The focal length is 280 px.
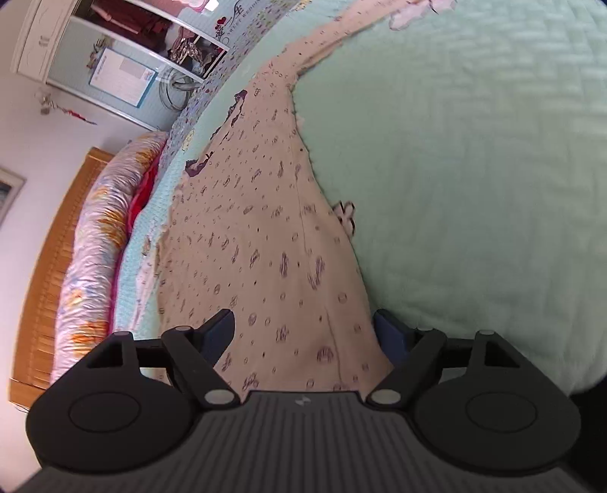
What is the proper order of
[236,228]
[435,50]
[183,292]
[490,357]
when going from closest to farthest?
1. [490,357]
2. [435,50]
3. [236,228]
4. [183,292]

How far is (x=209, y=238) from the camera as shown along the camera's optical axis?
35.8 centimetres

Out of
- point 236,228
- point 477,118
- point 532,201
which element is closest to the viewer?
point 532,201

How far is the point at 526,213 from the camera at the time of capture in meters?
0.100

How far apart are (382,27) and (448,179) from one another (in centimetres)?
22.1

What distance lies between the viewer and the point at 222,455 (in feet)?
0.125

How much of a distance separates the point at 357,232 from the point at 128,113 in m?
2.850

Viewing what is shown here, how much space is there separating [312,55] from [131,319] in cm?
76.9

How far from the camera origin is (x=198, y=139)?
0.704 meters

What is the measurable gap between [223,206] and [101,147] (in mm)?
2194

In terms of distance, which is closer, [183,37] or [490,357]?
[490,357]

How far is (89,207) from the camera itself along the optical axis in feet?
3.344

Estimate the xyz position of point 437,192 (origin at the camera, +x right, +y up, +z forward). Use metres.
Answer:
(0.072, 0.030, 0.141)

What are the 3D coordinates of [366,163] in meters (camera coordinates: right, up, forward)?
(0.043, 0.059, 0.188)

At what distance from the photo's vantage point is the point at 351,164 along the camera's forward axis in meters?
0.200

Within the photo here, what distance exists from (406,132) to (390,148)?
0.053ft

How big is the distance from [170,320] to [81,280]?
78.6 centimetres

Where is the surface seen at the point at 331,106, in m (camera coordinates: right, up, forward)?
(0.025, 0.135, 0.246)

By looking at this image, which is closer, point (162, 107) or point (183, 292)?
point (183, 292)

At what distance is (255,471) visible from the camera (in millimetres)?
35

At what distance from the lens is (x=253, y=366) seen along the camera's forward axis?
20.6 centimetres

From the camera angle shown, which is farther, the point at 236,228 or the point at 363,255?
the point at 236,228

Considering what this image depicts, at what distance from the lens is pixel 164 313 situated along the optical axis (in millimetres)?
428
